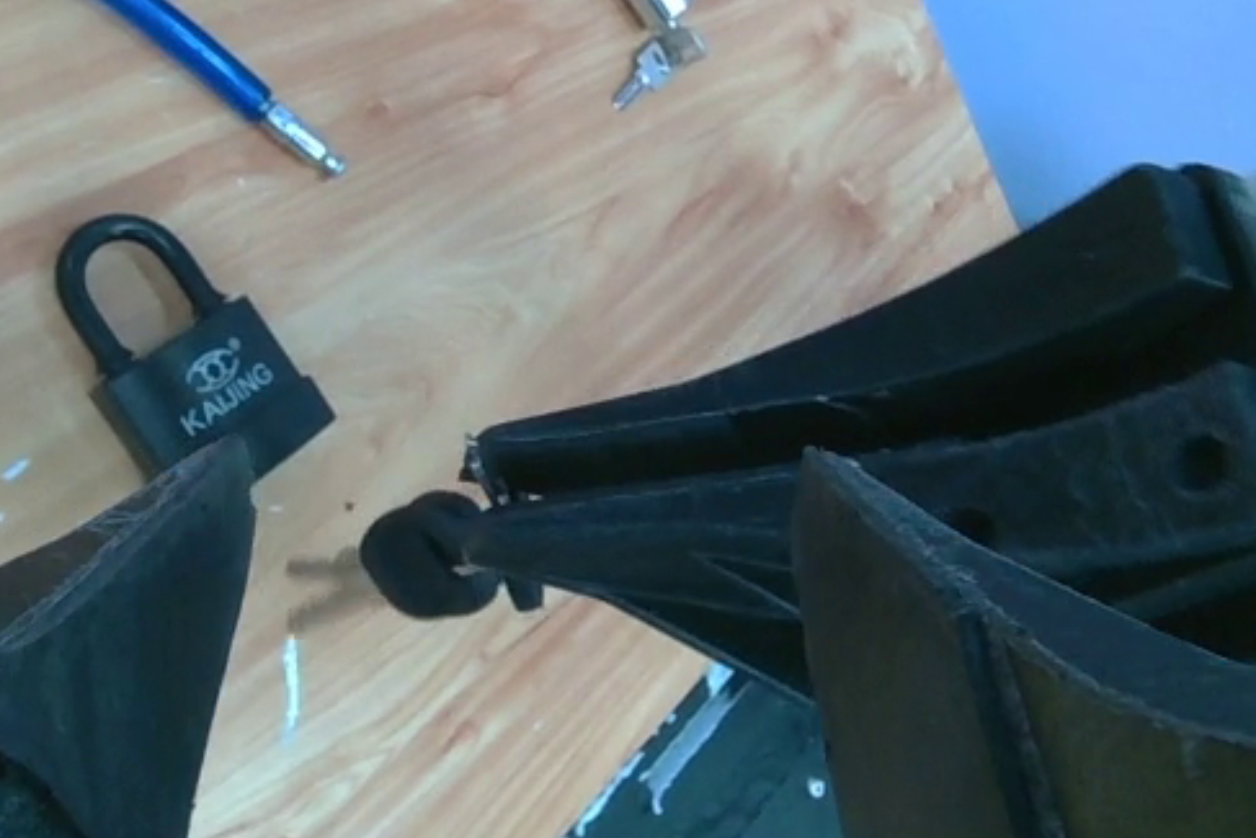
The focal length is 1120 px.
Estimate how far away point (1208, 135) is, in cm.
65.9
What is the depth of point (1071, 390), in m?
0.17
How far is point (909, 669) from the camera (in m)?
0.10
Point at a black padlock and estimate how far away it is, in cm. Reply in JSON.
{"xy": [210, 388], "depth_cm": 31.8}
